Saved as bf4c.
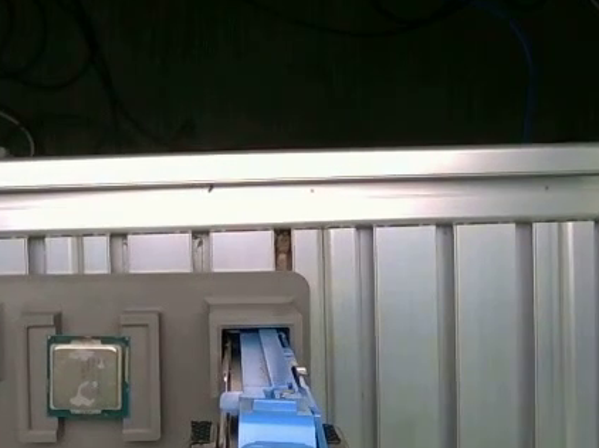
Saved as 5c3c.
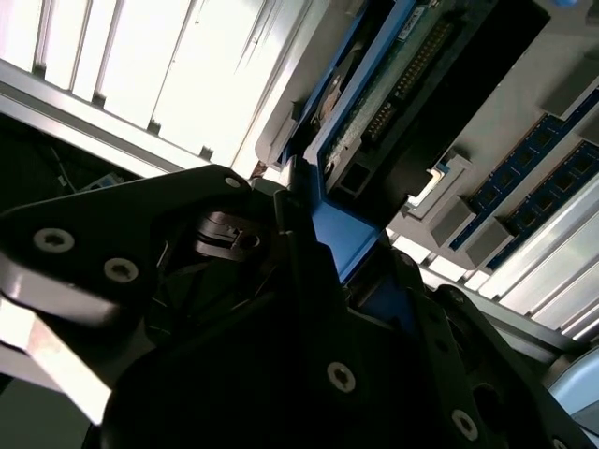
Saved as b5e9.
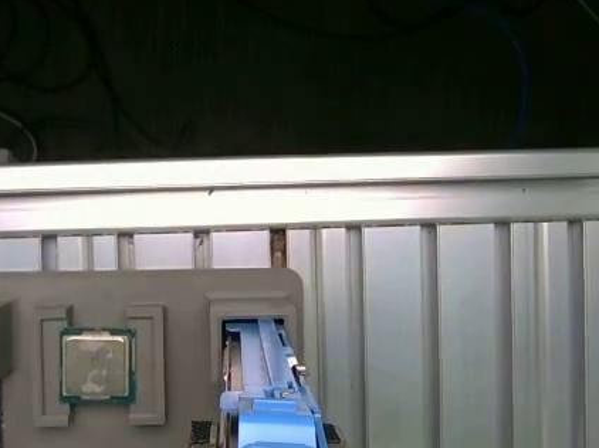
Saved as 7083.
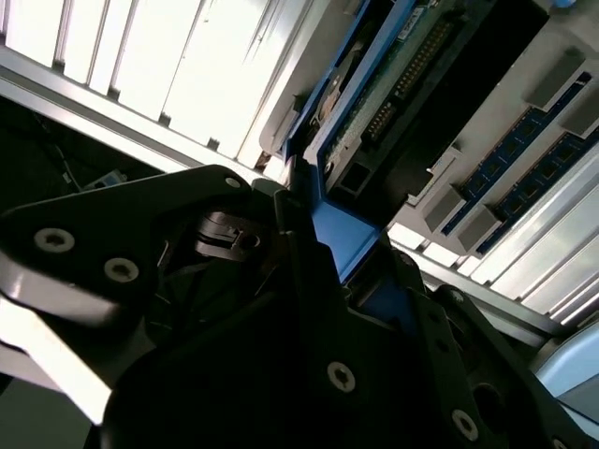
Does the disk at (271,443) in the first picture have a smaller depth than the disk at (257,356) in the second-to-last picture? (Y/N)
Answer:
Y.
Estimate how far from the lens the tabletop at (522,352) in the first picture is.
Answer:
Roughly 27.9 centimetres.
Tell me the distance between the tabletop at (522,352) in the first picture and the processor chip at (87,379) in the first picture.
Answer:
Roughly 21.3 centimetres.
